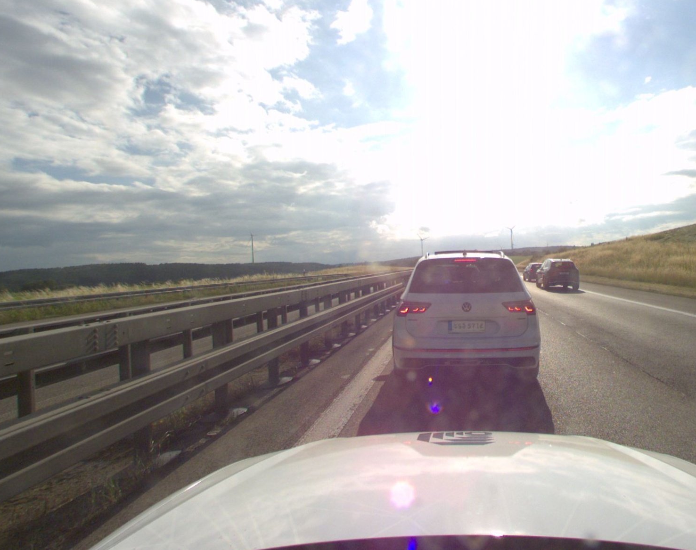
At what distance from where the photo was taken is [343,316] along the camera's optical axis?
869 centimetres

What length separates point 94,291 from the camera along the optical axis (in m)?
23.7

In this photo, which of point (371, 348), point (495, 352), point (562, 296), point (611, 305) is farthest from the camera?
point (562, 296)

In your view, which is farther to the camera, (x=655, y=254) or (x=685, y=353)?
(x=655, y=254)

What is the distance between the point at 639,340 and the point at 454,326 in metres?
4.87

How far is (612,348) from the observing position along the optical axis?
6.89 meters

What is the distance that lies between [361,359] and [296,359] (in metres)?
1.62

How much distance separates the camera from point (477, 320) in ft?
16.6

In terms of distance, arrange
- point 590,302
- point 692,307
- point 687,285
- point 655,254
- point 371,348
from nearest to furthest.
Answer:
1. point 371,348
2. point 692,307
3. point 590,302
4. point 687,285
5. point 655,254

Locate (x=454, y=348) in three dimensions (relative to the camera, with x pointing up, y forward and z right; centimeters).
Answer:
(-81, 498, 120)

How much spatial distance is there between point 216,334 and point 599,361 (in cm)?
512

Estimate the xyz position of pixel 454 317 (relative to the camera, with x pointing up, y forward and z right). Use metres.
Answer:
(-0.48, 5.08, 1.23)

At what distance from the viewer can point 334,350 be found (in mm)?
8764

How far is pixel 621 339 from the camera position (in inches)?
303

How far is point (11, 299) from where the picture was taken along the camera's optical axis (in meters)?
20.0

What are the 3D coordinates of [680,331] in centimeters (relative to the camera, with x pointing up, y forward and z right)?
(-119, 840, 696)

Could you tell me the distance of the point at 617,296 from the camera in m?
17.2

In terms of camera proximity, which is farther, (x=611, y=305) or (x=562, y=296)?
(x=562, y=296)

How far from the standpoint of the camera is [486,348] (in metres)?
4.86

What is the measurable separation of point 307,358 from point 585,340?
501 centimetres

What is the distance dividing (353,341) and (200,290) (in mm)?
23507

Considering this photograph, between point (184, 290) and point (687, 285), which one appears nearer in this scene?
point (687, 285)

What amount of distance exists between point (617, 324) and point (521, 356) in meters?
6.51
